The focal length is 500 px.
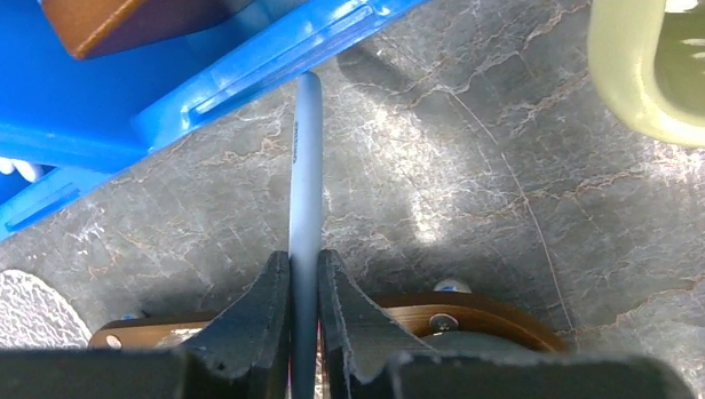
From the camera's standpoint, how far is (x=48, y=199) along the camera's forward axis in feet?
0.718

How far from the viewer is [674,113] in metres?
0.093

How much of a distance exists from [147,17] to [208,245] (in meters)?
0.155

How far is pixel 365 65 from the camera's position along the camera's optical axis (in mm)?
196

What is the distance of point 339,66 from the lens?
20.0 centimetres

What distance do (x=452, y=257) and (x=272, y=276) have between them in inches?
4.75

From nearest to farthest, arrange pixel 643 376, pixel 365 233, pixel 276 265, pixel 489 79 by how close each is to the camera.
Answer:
pixel 643 376 → pixel 276 265 → pixel 489 79 → pixel 365 233

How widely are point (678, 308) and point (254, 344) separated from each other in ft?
0.592

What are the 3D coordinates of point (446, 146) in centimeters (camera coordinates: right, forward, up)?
(3.7, 19.9, 2.1)

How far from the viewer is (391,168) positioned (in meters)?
0.211

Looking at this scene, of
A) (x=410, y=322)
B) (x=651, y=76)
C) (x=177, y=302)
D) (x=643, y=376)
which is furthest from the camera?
(x=177, y=302)

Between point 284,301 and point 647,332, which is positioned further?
point 647,332

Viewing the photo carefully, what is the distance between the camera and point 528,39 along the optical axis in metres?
0.172

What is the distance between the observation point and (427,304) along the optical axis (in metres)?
0.200

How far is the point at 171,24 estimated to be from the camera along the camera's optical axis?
0.159 metres

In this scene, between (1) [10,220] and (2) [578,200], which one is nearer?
(2) [578,200]

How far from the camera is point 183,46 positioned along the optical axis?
207 millimetres

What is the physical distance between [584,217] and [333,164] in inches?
4.00

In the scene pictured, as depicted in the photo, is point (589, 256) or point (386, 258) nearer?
point (589, 256)

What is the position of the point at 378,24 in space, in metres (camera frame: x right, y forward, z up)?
(0.007, 0.133, 0.046)

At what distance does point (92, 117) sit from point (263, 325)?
0.390ft

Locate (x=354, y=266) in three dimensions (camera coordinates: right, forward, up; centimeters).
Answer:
(0.0, 24.0, -3.3)

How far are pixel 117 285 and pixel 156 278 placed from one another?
40 millimetres
